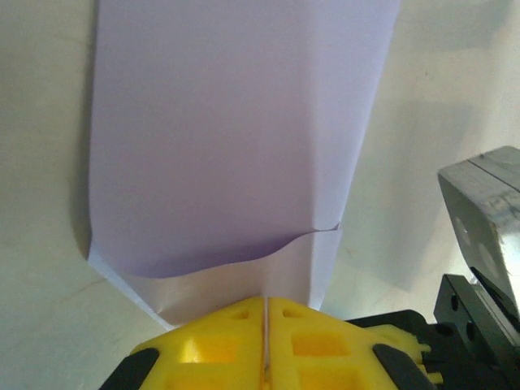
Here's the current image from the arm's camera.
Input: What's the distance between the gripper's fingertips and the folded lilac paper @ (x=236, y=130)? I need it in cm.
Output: 5.3 cm.
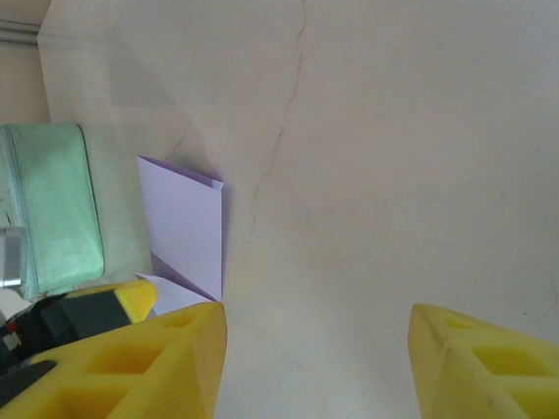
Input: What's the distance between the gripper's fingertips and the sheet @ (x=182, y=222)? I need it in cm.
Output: 26.8 cm.
